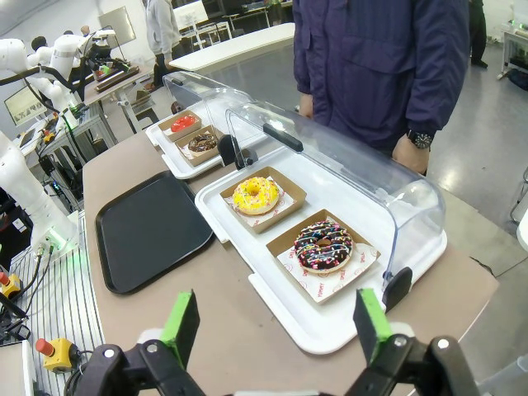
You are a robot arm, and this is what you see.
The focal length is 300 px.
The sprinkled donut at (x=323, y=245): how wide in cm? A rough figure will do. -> 9
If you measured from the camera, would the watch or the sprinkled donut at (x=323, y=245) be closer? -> sprinkled donut
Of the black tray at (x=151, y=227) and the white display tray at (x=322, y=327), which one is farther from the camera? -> black tray
